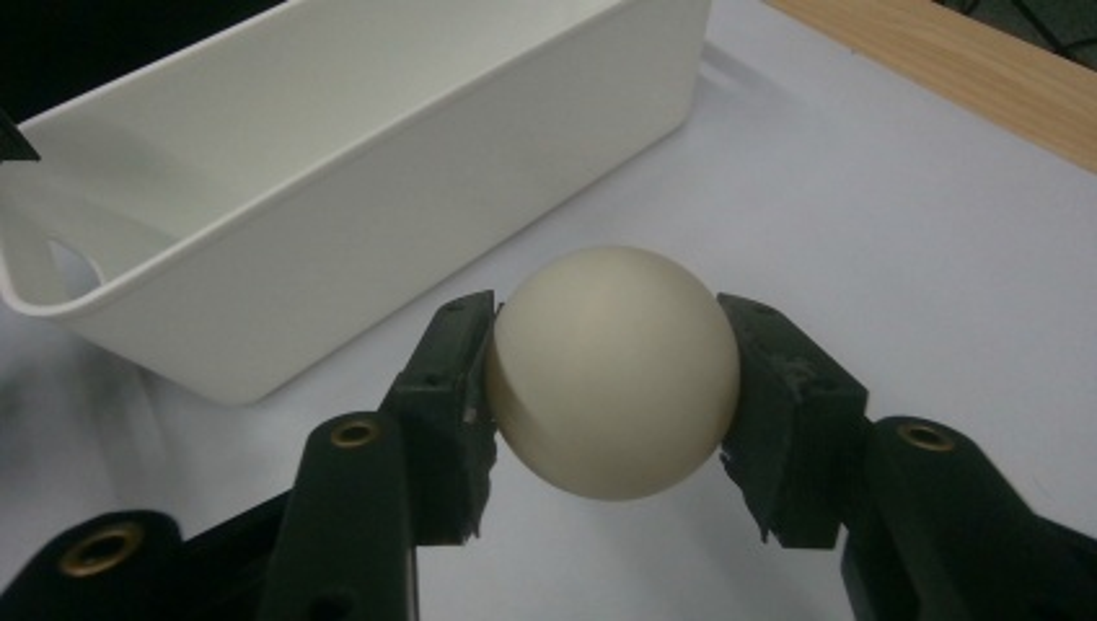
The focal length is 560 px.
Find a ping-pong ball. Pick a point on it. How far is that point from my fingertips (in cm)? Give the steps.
Where the fingertips would meet: at (592, 342), depth: about 11.2 cm
Ping-pong ball: at (611, 381), depth: about 7.7 cm
Ahead = object depth - fingertip depth = 7.7 - 11.2 = -3.5 cm
Right of the fingertips: about 0.0 cm
Down from the fingertips: about 0.3 cm
Total distance = sqrt(ahead^2 + right^2 + down^2) = sqrt((-3.5)^2 + 0.0^2 + 0.3^2) = 3.5 cm
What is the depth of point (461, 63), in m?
0.288
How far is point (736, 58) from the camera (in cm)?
31.9
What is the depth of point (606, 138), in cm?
25.4
